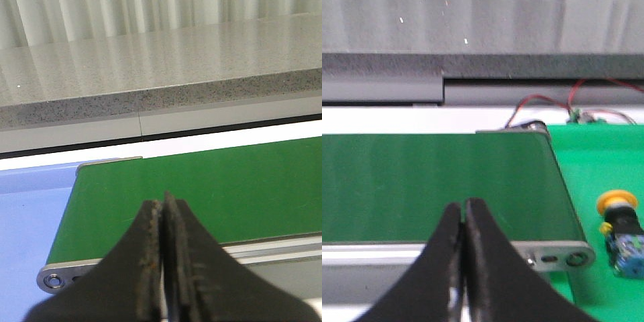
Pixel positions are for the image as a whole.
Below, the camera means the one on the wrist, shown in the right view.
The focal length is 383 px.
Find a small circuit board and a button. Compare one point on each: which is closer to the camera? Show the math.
Small circuit board: at (575, 115), depth ~ 55.4 cm
Button: at (624, 232), depth ~ 33.5 cm
Depths: 33.5 < 55.4
Closer to the camera: button
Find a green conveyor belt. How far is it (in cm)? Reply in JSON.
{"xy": [378, 186], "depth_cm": 33.2}
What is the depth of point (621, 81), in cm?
58.4
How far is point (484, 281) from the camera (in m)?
0.07
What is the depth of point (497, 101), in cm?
59.8
